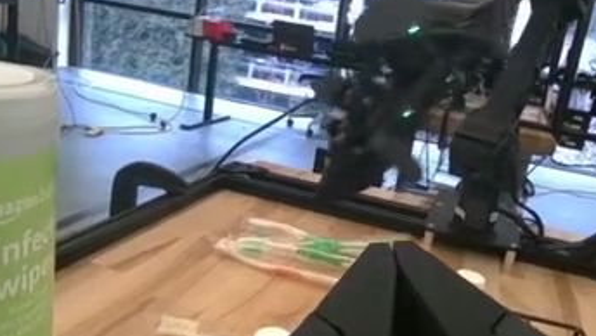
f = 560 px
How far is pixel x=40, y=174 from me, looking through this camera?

Roughly 27.6 cm from the viewpoint.

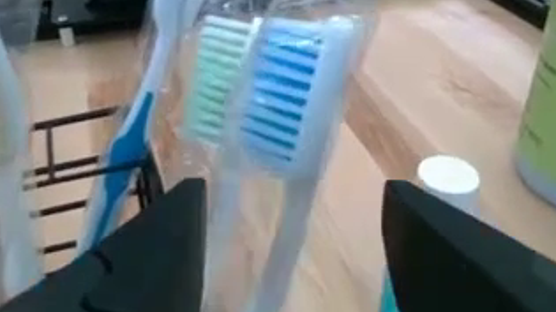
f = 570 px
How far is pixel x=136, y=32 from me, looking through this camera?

Roughly 52.7 cm from the viewpoint.

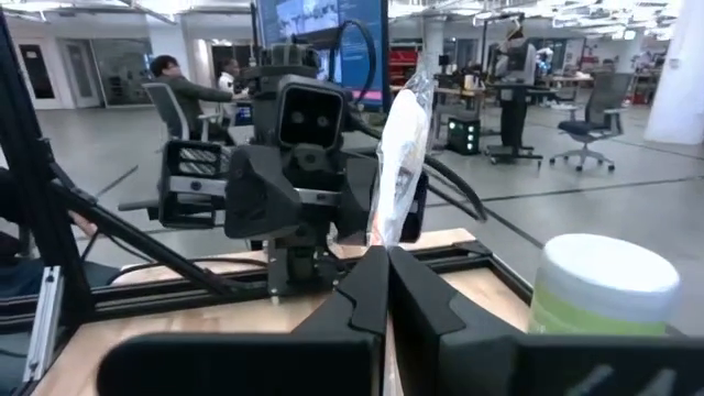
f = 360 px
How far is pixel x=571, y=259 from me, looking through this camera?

Roughly 32.9 cm from the viewpoint.

